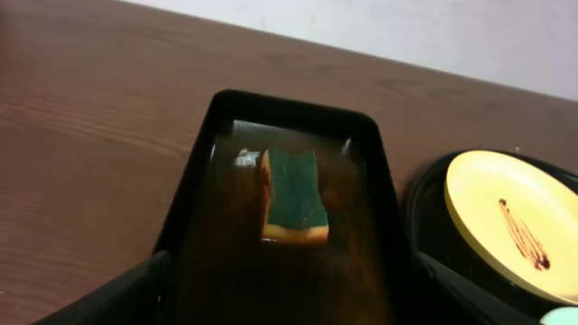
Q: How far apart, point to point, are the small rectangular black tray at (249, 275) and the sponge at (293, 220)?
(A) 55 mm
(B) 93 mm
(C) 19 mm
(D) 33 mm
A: (A) 55 mm
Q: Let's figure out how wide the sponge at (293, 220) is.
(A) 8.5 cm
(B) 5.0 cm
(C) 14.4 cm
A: (B) 5.0 cm
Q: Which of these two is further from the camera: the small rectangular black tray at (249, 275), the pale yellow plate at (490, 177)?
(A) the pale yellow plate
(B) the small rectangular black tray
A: (A) the pale yellow plate
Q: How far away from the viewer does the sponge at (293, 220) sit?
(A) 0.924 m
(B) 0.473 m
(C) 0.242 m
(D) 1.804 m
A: (C) 0.242 m
